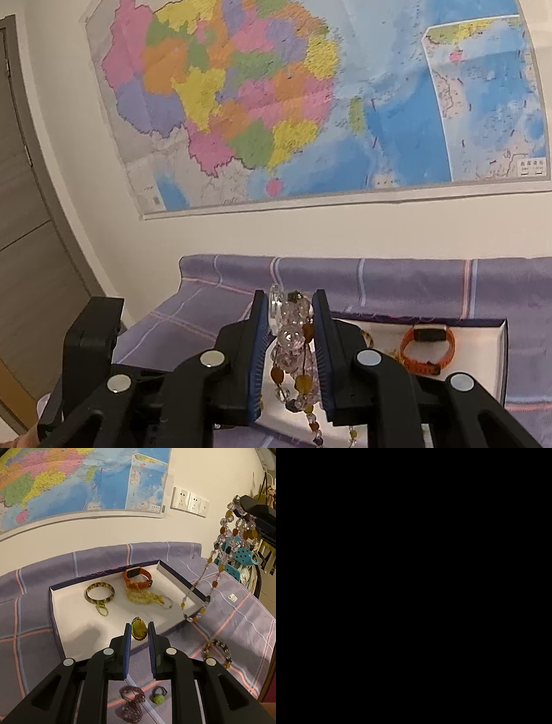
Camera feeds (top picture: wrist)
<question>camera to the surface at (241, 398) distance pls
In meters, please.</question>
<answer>0.065 meters</answer>
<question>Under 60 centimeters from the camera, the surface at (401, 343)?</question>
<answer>Yes</answer>
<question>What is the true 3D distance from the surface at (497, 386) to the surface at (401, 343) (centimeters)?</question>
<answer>12.8 centimeters</answer>
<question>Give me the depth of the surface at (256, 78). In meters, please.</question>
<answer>0.424 meters</answer>
